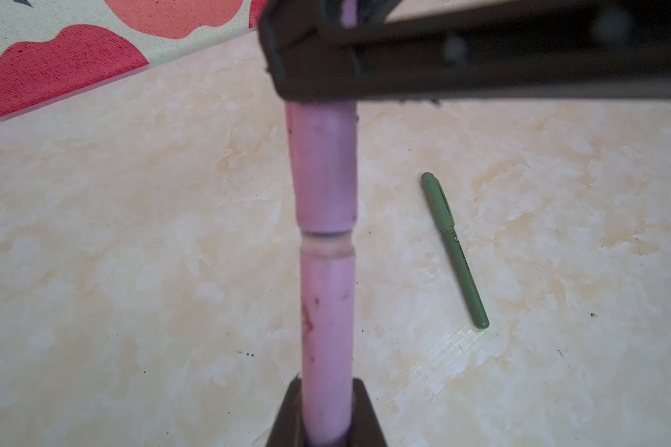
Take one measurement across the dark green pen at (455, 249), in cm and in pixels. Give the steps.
Physical size ≈ 13.9 cm
Edge pixels: (426, 172), (485, 328)
Size in the image = √((485 - 426)² + (328 - 172)²) = 167 px
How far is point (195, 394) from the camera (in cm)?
24.4
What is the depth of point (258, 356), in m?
0.257
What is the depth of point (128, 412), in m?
0.238
